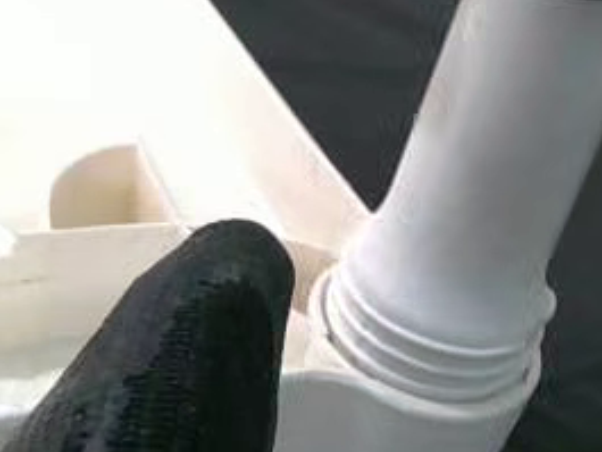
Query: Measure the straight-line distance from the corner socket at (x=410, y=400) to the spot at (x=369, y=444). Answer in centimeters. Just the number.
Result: 1.4
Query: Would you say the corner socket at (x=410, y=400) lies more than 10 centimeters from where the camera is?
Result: Yes.
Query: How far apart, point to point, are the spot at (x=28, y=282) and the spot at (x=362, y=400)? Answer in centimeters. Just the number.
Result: 7.4
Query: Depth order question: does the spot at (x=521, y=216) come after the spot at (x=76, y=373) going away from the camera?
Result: Yes.
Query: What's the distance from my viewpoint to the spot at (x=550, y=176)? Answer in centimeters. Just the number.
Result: 18.5
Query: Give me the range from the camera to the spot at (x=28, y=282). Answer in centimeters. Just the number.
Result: 19.1
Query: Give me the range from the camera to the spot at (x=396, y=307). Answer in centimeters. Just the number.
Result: 20.3
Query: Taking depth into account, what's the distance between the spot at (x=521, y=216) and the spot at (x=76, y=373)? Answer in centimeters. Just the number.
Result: 13.0
